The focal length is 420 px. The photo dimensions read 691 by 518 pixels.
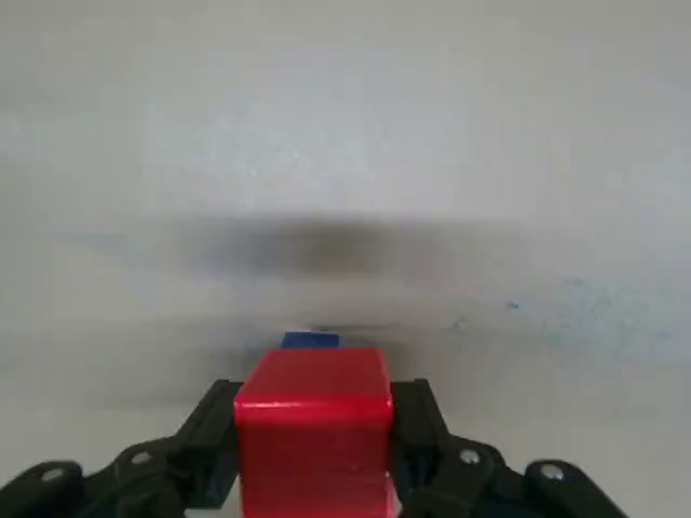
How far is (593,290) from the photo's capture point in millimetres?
242

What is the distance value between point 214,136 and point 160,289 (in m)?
0.090

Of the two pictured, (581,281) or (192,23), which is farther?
(581,281)

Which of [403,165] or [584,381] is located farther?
[584,381]

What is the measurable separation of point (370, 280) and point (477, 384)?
90mm

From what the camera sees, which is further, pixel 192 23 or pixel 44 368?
pixel 44 368

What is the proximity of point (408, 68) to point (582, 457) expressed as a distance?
253 mm

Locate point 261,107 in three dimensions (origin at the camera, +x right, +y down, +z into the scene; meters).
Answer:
(-0.046, -0.083, 0.222)

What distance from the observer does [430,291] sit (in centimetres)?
23.8

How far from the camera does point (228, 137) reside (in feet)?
0.734

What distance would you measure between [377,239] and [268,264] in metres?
0.062

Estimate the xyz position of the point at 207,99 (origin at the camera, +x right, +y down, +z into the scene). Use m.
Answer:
(-0.075, -0.087, 0.221)

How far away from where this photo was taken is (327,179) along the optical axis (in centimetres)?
22.8

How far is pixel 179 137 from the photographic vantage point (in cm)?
22.3

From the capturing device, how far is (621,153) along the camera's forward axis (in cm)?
23.2

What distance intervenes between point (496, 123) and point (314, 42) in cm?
10.7

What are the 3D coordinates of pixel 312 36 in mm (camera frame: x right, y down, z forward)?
(-19, -120, 218)

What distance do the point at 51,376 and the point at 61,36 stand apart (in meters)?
0.185

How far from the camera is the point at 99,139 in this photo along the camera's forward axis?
0.727 feet

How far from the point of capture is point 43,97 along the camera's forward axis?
0.218 metres

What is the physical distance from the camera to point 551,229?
0.774 feet
